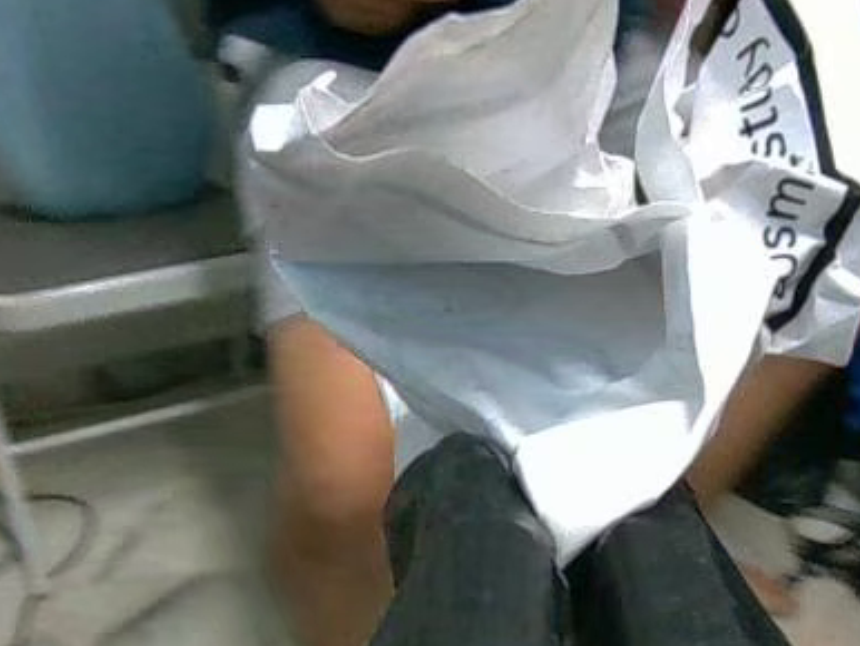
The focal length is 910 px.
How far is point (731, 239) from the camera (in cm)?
9.4
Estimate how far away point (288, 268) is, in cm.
9.9
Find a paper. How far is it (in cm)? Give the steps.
Position in the image: (451, 221)
Edge pixels: (513, 6), (735, 379)
Apparent size = √((735 − 513)² + (379 − 6)²) = 434 px
True size ≈ 4.0 cm
Distance = focal length × true size / apparent size = 910 × 4.0 / 434 = 8.4 cm
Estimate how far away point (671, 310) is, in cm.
9.0
